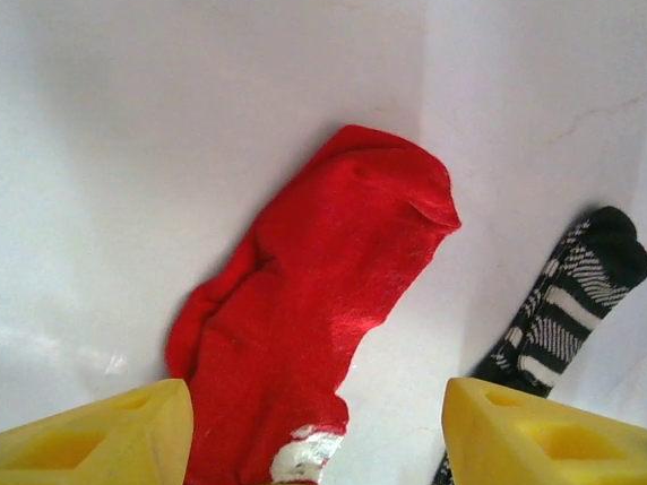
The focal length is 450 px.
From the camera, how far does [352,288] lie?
203 mm

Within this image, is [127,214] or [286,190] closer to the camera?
[127,214]

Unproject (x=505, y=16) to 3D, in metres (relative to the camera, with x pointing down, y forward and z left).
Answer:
(-0.113, 0.221, -0.090)

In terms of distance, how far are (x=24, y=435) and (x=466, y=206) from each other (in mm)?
225

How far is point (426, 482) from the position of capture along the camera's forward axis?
310 millimetres

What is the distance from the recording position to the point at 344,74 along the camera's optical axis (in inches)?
7.34

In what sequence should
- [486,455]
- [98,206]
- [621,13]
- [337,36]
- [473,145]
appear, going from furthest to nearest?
[621,13], [473,145], [337,36], [98,206], [486,455]

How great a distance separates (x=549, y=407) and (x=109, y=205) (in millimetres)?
145

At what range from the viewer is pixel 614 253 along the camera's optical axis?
1.029 feet

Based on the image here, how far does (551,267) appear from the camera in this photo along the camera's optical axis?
0.986 feet

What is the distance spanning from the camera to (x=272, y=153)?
0.593 ft

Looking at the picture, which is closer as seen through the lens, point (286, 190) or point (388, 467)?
point (286, 190)

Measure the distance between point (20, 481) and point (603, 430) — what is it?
3.31 inches

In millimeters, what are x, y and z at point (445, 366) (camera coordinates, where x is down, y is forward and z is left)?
(78, 281, -76)

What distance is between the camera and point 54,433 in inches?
2.74

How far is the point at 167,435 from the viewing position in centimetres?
8.0

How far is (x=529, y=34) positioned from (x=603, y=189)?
0.446ft

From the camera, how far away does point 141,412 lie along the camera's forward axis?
0.248ft

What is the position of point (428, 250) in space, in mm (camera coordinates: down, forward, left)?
(4, 210, -49)

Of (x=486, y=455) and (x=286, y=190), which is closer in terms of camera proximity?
(x=486, y=455)

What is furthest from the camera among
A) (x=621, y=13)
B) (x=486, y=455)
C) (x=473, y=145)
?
(x=621, y=13)

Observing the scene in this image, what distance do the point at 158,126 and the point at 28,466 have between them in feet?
0.396

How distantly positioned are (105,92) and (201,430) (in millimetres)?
139
